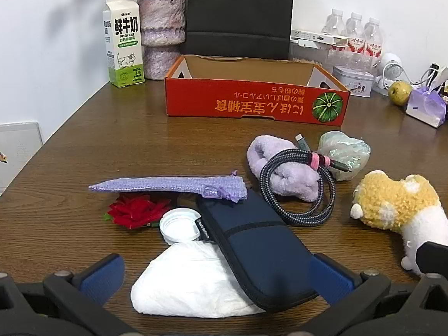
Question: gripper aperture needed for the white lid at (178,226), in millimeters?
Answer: Around 32 mm across.

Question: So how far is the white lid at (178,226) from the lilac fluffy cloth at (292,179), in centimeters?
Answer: I get 12.2 cm.

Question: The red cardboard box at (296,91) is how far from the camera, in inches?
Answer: The camera is 18.0 in from the red cardboard box at (296,91).

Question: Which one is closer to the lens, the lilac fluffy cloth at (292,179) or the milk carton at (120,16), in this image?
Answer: It looks like the lilac fluffy cloth is nearer.

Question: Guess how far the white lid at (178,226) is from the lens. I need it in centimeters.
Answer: Maybe 25.6 cm.

